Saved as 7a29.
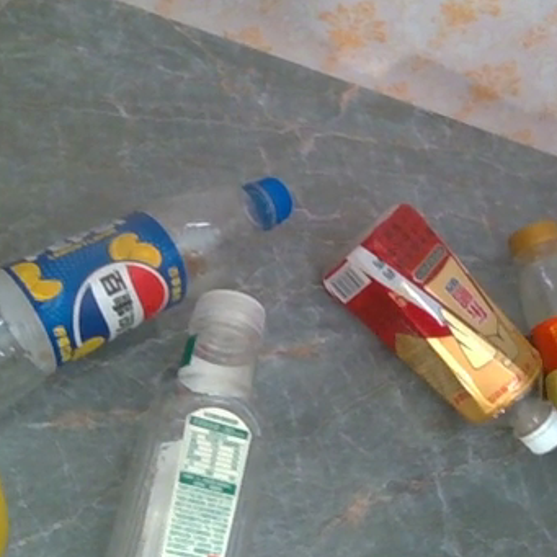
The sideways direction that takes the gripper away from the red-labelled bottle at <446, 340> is left.
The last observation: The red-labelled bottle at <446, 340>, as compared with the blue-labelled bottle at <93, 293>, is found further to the right in the image.
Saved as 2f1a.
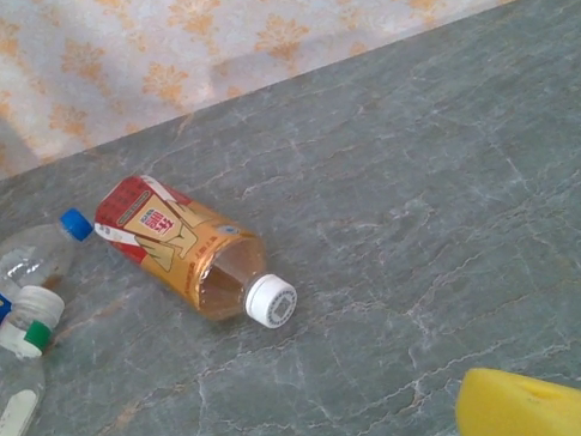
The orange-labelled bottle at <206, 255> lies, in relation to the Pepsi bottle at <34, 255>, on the right side of it in the image.
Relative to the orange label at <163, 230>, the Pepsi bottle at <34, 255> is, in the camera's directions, 12 cm to the left, 2 cm down and 8 cm forward.
